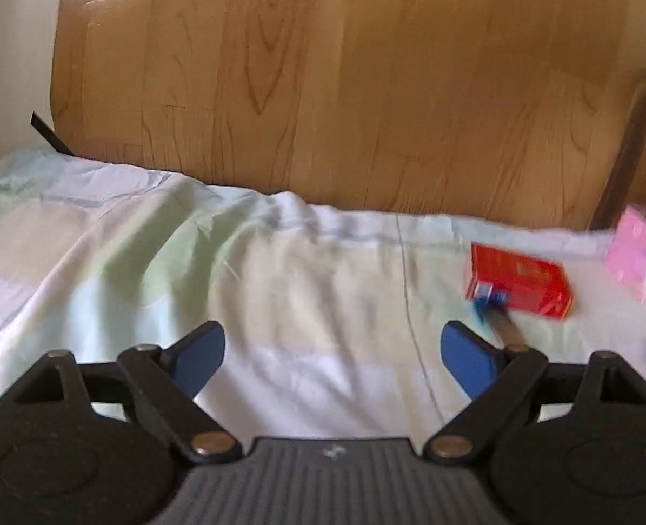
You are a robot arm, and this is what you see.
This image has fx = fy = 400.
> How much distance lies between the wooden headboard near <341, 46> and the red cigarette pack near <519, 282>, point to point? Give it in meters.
0.28
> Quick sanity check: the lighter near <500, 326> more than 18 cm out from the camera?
yes
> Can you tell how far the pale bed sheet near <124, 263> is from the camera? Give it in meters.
0.25
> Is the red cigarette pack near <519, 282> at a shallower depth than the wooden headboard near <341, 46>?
yes
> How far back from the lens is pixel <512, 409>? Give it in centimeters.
7
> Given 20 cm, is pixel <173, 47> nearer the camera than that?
no
